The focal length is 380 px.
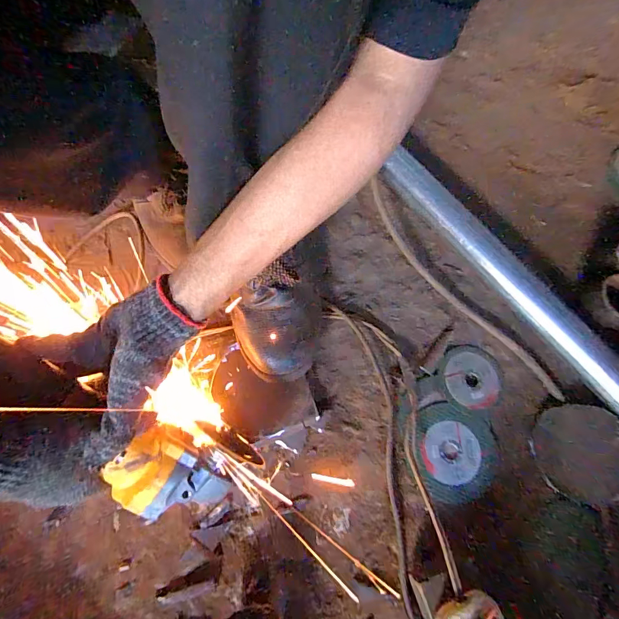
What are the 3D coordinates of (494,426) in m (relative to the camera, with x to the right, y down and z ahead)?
(0.221, 0.139, 0.478)

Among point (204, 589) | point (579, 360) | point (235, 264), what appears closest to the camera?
point (235, 264)

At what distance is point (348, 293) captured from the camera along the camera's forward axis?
50.8 centimetres

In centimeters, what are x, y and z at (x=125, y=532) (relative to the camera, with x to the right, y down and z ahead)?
(-20.0, 23.9, 42.4)

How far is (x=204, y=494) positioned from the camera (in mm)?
354

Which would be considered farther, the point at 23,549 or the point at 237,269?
the point at 23,549

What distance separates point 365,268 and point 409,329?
0.324ft

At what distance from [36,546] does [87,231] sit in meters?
0.366

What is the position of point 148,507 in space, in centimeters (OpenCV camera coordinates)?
(-13.7, 16.6, 33.1)

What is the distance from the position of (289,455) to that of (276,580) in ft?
0.406

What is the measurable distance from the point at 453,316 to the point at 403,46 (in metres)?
0.362

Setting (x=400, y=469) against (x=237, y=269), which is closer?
(x=237, y=269)

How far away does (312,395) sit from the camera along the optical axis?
456 mm

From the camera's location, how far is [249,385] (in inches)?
17.95

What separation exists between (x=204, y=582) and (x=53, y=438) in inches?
9.94

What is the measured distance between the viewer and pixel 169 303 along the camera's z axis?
0.290 metres

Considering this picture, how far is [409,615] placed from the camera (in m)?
0.416

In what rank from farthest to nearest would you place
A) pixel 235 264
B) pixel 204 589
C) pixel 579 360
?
1. pixel 579 360
2. pixel 204 589
3. pixel 235 264

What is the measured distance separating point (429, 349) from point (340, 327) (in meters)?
0.115

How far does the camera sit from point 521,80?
2.194 ft

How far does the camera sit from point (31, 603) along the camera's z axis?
1.328ft

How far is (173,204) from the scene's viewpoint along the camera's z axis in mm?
449

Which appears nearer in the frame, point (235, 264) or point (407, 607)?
point (235, 264)
